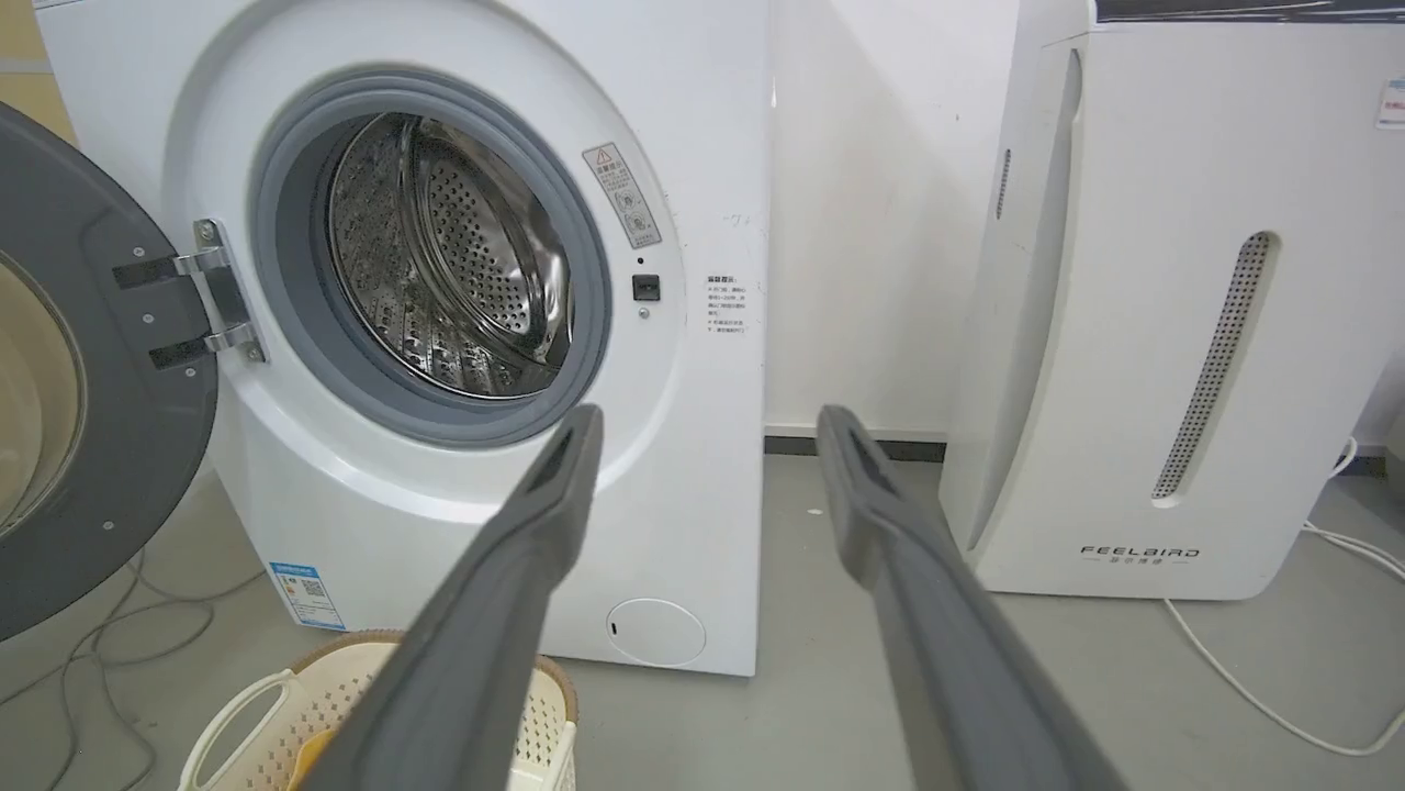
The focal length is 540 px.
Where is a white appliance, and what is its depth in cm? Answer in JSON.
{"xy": [465, 168], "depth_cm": 79.3}
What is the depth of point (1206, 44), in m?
0.429
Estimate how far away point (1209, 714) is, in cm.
57.3
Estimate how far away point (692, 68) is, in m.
0.358
